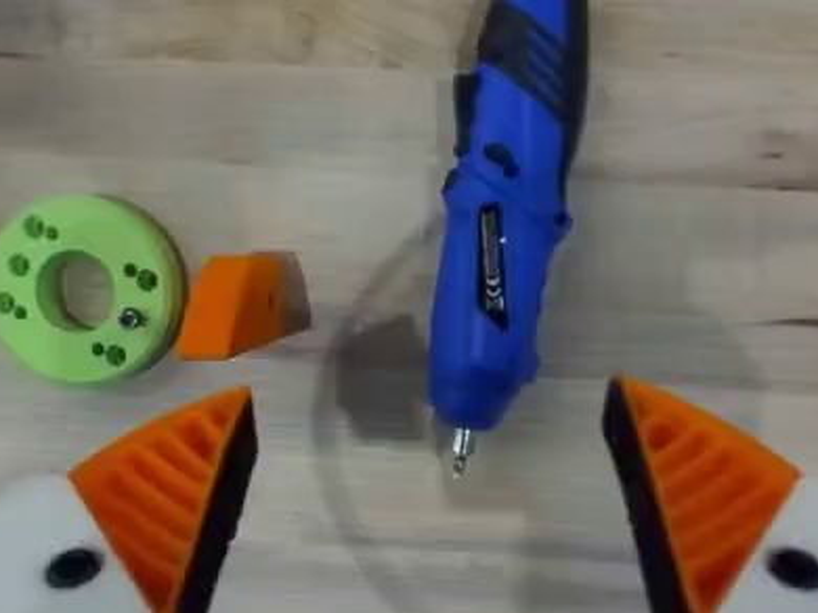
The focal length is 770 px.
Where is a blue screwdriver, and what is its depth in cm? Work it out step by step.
Pixel: (521, 91)
Opposite edges: (445, 231), (558, 241)
Apparent span = √((558 - 445)² + (241 - 231)²) = 113 px
Actual span ≈ 4.8 cm
Distance = focal length × actual span / apparent span = 770 × 4.8 / 113 = 32.7 cm
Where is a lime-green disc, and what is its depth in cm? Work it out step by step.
Pixel: (70, 227)
Opposite edges: (84, 196), (84, 383)
Apparent span = 383 - 196 = 187 px
Actual span ≈ 8.6 cm
Distance = focal length × actual span / apparent span = 770 × 8.6 / 187 = 35.4 cm
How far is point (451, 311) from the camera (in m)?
0.322
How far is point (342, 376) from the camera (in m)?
0.370
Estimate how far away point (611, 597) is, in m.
0.376
